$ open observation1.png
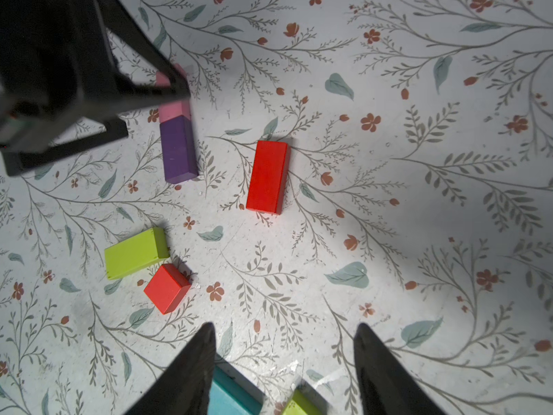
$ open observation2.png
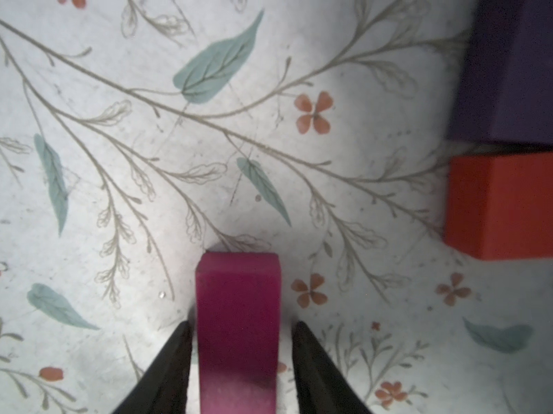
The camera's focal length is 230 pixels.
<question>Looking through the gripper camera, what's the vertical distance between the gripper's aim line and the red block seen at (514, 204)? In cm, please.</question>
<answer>up 6 centimetres</answer>
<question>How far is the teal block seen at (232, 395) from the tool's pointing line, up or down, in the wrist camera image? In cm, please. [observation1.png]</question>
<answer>down 12 centimetres</answer>
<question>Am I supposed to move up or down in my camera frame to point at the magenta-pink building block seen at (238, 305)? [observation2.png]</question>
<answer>up</answer>
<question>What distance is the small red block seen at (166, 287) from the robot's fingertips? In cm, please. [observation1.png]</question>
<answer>16 centimetres</answer>
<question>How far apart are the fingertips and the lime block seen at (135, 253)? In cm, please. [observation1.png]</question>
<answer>19 centimetres</answer>
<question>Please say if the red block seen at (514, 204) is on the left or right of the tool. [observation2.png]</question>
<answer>right</answer>
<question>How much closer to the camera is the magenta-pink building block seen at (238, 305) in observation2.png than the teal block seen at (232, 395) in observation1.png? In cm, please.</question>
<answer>11 centimetres</answer>
